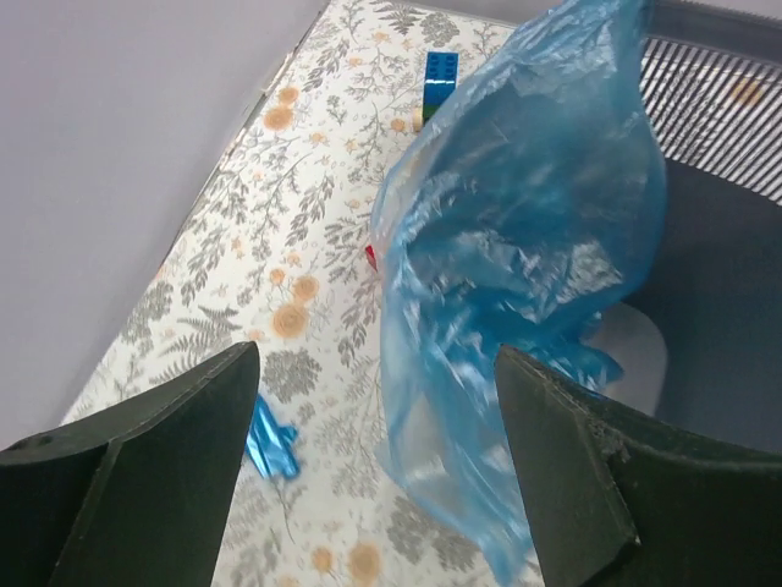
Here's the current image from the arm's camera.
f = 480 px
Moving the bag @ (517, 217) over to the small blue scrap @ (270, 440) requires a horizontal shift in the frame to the left.
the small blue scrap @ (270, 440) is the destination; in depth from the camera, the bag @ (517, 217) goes farther
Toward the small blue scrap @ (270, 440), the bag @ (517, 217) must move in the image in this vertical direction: down.
